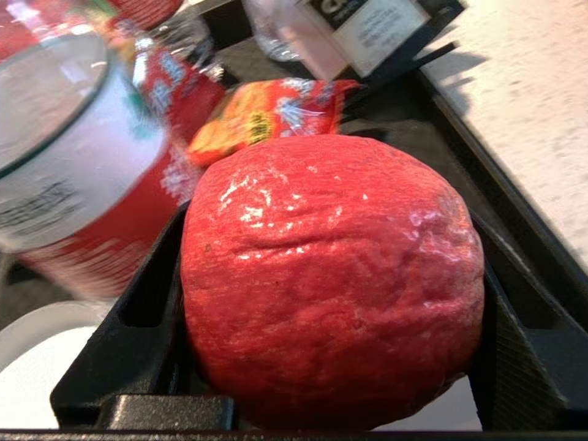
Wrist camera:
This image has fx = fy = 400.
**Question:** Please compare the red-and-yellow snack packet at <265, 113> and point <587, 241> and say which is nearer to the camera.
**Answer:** Point <587, 241>.

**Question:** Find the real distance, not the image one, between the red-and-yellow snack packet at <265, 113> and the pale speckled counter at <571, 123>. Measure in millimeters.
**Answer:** Approx. 157 mm.

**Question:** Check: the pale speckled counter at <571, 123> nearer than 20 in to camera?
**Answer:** Yes.

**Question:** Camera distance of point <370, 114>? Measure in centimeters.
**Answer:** Approx. 24.3 cm.

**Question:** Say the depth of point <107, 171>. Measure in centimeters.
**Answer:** Approx. 11.0 cm.

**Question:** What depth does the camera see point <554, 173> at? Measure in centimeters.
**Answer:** Approx. 18.8 cm.

